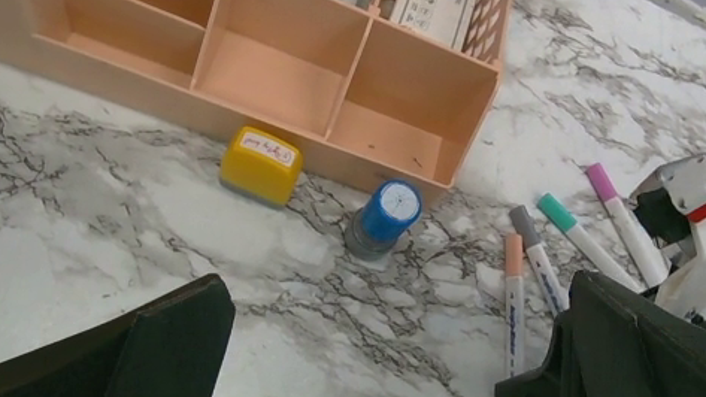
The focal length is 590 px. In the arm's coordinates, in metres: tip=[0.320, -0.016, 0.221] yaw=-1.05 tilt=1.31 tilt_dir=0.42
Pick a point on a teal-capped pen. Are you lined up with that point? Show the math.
Teal-capped pen: at (550, 205)
Spot straight below the gripper: (282, 387)
Error right in the picture: about 0.178 m
Error up in the picture: about 0.136 m
Picture right, in the arm's axes = (cos(yaw), sin(yaw)) = (cos(-1.05), sin(-1.05)) = (0.498, -0.867)
Picture up, in the arm's axes = (-sin(yaw), cos(yaw)) = (0.867, 0.498)
Move = error right * picture right + error up * picture up = 0.178 * (0.498, -0.867) + 0.136 * (0.867, 0.498) = (0.207, -0.087) m
New position = tip + move = (0.320, -0.016) + (0.207, -0.087) = (0.527, -0.103) m
Length of the move = sqrt(0.207^2 + (-0.087)^2) = 0.225 m
Lined up (within 0.02 m)? 0.225 >= 0.02, so no
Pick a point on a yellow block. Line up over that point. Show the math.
Yellow block: at (261, 166)
Spot straight below the gripper: (282, 387)
Error right in the picture: about -0.029 m
Error up in the picture: about 0.111 m
Picture right, in the arm's axes = (cos(yaw), sin(yaw)) = (cos(-1.05), sin(-1.05)) = (0.498, -0.867)
Picture up, in the arm's axes = (-sin(yaw), cos(yaw)) = (0.867, 0.498)
Move = error right * picture right + error up * picture up = -0.029 * (0.498, -0.867) + 0.111 * (0.867, 0.498) = (0.082, 0.080) m
New position = tip + move = (0.320, -0.016) + (0.082, 0.080) = (0.402, 0.064) m
Length of the move = sqrt(0.082^2 + 0.080^2) = 0.115 m
Lined up before moving (within 0.02 m)? 0.115 >= 0.02, so no
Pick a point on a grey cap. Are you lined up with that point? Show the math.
Grey cap: at (520, 218)
Spot straight below the gripper: (282, 387)
Error right in the picture: about 0.154 m
Error up in the picture: about 0.122 m
Picture right, in the arm's axes = (cos(yaw), sin(yaw)) = (cos(-1.05), sin(-1.05)) = (0.498, -0.867)
Picture up, in the arm's axes = (-sin(yaw), cos(yaw)) = (0.867, 0.498)
Move = error right * picture right + error up * picture up = 0.154 * (0.498, -0.867) + 0.122 * (0.867, 0.498) = (0.182, -0.073) m
New position = tip + move = (0.320, -0.016) + (0.182, -0.073) = (0.502, -0.089) m
Length of the move = sqrt(0.182^2 + (-0.073)^2) = 0.196 m
Lined up (within 0.02 m)? 0.196 >= 0.02, so no
